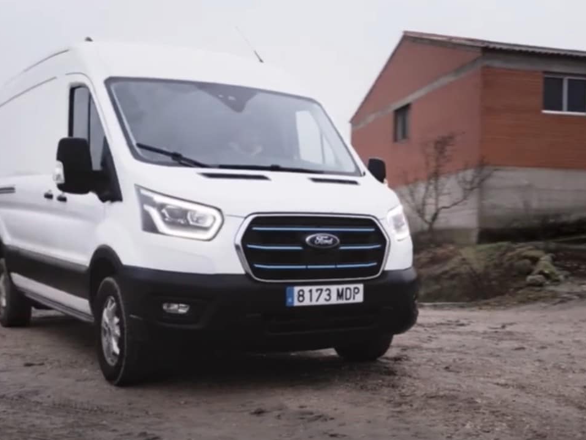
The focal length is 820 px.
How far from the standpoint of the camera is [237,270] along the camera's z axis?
4951 millimetres

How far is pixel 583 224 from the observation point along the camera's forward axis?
60.5 feet

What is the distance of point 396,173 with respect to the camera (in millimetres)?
24340

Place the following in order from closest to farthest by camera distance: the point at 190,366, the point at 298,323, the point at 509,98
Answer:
the point at 298,323
the point at 190,366
the point at 509,98

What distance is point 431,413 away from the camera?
182 inches

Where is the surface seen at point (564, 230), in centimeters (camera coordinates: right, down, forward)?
(613, 24, 1830)

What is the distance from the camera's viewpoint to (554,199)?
18.3 meters

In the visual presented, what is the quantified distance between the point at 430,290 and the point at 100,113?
10.6 meters

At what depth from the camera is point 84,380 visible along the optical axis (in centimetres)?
564

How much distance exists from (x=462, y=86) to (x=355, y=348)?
1403cm

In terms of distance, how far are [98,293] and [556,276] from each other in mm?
9516

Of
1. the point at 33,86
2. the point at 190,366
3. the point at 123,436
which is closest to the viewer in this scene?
the point at 123,436

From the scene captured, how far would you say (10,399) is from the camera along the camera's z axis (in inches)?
200

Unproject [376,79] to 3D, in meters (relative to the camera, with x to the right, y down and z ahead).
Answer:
(2.73, -4.56, 26.52)

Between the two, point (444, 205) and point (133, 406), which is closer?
point (133, 406)

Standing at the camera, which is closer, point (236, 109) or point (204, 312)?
point (204, 312)

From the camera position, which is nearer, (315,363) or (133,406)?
(133,406)

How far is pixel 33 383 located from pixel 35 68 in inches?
129

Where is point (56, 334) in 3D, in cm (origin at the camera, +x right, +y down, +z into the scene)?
(-231, 112, 803)

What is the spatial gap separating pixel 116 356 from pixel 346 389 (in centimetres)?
152

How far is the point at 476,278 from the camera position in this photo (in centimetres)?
1440

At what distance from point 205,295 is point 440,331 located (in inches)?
154

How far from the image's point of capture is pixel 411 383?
214 inches
